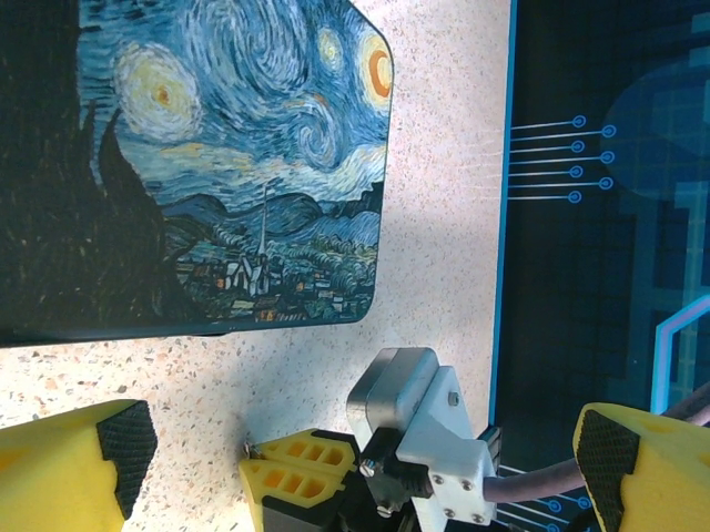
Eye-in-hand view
**What's the distance from my viewpoint to the padlock at [428, 419]?
[a] 31.1 centimeters [b] 7.5 centimeters [c] 15.3 centimeters [d] 63.3 centimeters**
c

**Which object lies further away from the lens, the spot at pixel [489, 334] or the spot at pixel [196, 366]?
[a] the spot at pixel [489, 334] [b] the spot at pixel [196, 366]**
a

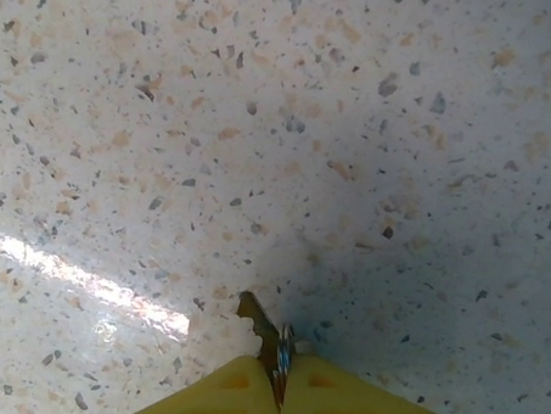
**What's the distance from my viewpoint to the spot at pixel [170, 306]?
[a] 9.8 centimeters [b] 17.0 centimeters [c] 5.7 centimeters**
a

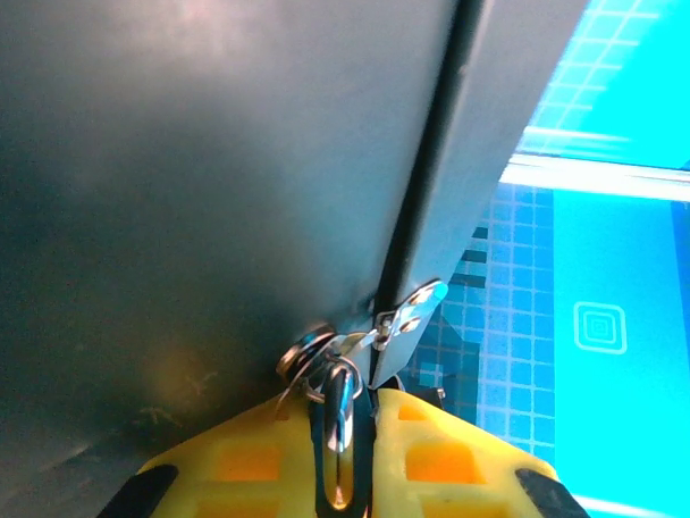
**What's the distance from my viewpoint to the spot at pixel [466, 457]?
[a] 6.8 centimeters [b] 11.1 centimeters**
a

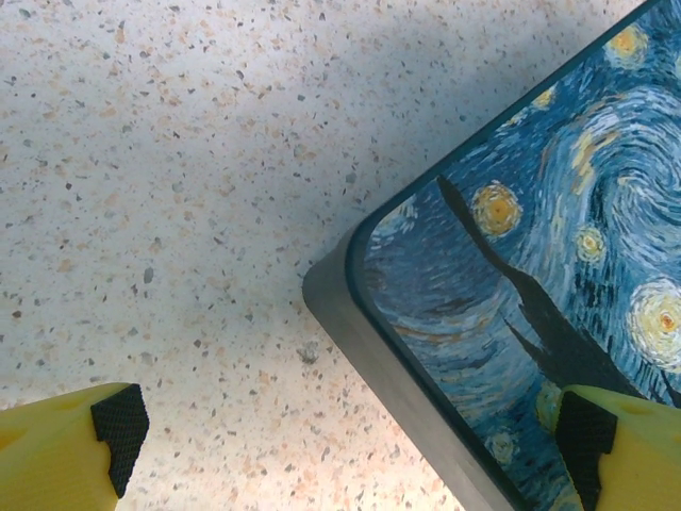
**What's the distance from my viewpoint to the box at [532, 267]?
[a] 9.8 centimeters [b] 46.8 centimeters [c] 21.4 centimeters**
a

